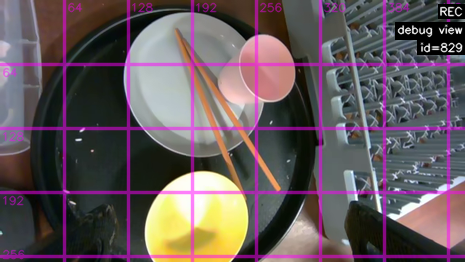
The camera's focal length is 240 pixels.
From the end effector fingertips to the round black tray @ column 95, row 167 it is 23.3 cm.
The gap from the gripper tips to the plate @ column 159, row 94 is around 23.9 cm.
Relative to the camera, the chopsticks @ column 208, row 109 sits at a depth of 31.1 cm.
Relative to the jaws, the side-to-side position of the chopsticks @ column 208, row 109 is 3.2 cm left.
